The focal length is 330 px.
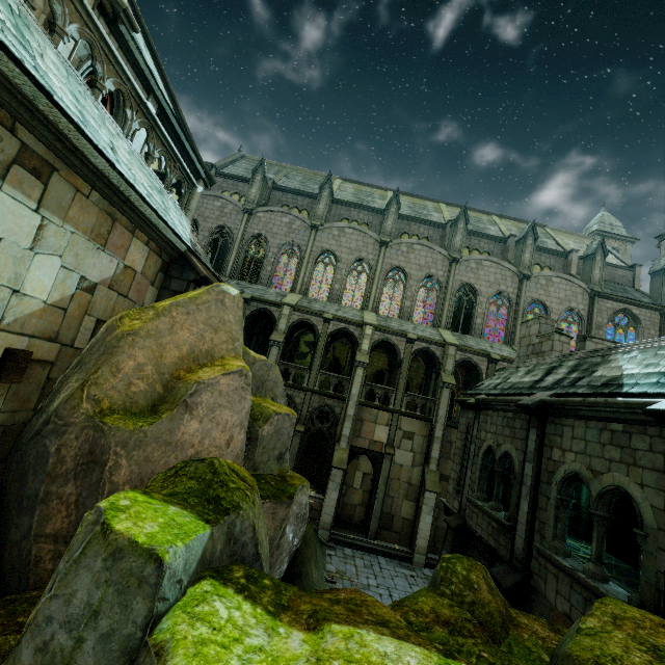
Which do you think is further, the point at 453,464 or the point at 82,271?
the point at 453,464

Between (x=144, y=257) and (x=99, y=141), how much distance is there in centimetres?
260

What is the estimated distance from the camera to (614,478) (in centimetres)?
636

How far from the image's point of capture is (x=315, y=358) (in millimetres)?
23203

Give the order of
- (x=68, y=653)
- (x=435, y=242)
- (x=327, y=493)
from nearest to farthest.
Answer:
1. (x=68, y=653)
2. (x=327, y=493)
3. (x=435, y=242)

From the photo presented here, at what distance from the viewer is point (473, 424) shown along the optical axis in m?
12.6

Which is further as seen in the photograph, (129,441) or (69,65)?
(69,65)

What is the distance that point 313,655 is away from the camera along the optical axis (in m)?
2.12

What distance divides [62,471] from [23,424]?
2432 mm

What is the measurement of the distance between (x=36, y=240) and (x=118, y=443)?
3368mm

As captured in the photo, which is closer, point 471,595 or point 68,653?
point 68,653

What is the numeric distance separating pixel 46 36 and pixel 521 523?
13.7 meters

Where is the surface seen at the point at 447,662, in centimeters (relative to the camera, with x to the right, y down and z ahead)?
(85, 243, 245)

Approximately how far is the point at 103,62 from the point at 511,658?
1104cm

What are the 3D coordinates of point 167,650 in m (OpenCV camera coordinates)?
(-1.01, 1.95, 2.04)

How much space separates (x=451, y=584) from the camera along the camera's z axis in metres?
5.07

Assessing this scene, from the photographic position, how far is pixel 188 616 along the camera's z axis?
2256 millimetres

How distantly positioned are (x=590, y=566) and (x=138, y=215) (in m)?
11.2

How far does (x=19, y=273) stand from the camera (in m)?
4.79

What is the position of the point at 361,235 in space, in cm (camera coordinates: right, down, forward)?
(244, -830, 2841)

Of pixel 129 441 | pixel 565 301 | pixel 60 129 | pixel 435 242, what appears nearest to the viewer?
pixel 129 441

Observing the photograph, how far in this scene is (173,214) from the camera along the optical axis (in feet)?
29.0

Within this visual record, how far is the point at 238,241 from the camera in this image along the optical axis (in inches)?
1085
